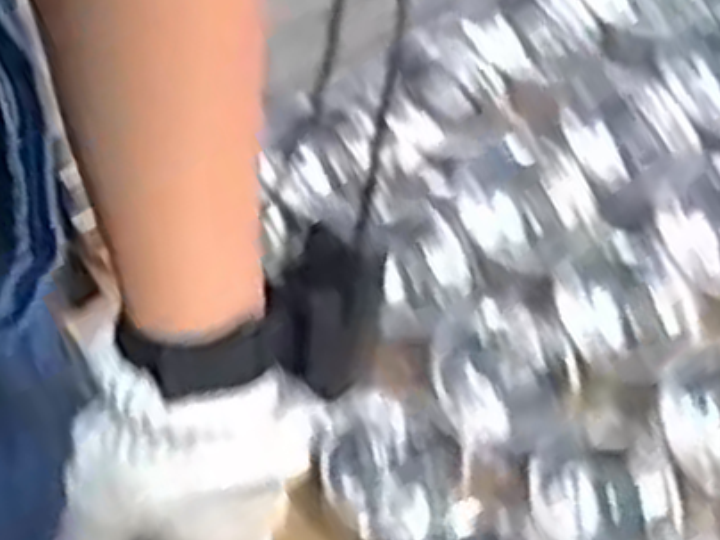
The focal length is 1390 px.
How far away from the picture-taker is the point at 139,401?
478 millimetres

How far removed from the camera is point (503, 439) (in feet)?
3.027

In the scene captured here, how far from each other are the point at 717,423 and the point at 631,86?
0.894ft

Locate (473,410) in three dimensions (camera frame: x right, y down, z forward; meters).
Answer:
(0.076, 0.094, 0.929)

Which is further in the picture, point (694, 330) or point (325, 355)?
point (694, 330)

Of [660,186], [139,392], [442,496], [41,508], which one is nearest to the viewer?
[139,392]

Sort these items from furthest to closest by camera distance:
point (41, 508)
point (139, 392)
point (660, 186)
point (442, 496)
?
point (660, 186) > point (442, 496) > point (41, 508) > point (139, 392)

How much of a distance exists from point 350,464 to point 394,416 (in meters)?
0.044

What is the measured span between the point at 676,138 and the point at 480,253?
0.183 meters

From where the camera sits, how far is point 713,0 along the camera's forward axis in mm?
1085

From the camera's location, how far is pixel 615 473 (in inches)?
35.62

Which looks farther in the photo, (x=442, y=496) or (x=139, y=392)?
(x=442, y=496)

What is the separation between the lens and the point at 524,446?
916 mm

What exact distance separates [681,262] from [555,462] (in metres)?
0.182

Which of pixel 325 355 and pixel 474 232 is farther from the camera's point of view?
pixel 474 232

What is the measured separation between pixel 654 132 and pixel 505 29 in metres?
0.152

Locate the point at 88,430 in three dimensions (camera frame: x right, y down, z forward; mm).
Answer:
(-99, 58, 500)

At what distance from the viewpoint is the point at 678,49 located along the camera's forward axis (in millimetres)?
1064

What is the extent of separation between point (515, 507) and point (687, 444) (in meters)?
0.127

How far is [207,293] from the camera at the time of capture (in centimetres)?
48.8

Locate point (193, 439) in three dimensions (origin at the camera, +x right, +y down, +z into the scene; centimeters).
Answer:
(-5.9, 6.0, 48.9)

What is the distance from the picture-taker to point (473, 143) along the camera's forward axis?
3.299 feet

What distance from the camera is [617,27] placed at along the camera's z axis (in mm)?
1080
